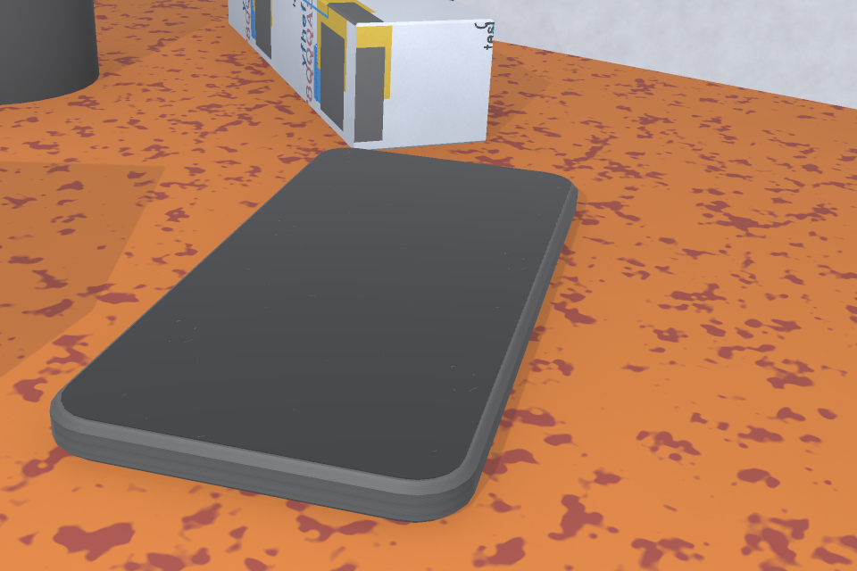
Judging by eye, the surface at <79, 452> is 18.6 centimetres from the camera.
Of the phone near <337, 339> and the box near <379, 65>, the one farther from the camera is the box.
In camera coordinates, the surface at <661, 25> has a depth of 282.1 centimetres.
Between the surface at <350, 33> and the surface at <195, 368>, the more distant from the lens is the surface at <350, 33>.
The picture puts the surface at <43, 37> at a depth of 36.8 centimetres.
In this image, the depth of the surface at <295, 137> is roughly 35.2 centimetres.
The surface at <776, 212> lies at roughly 31.2 centimetres from the camera.
